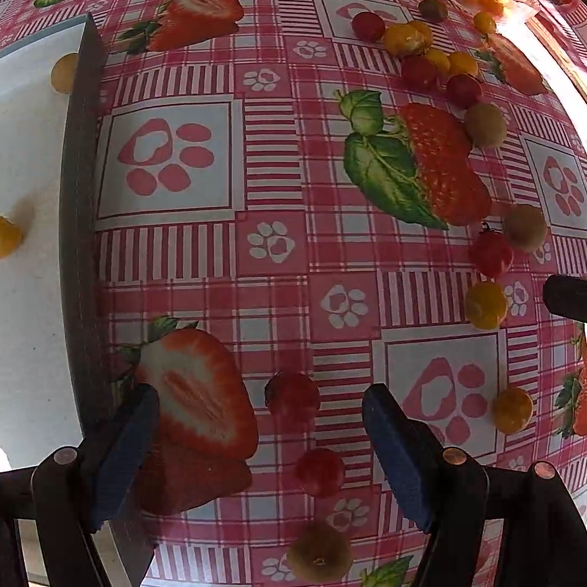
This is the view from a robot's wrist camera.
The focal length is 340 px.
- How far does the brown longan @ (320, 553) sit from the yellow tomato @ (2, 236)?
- 19.3 centimeters
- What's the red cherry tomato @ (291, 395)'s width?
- 1.9 centimeters
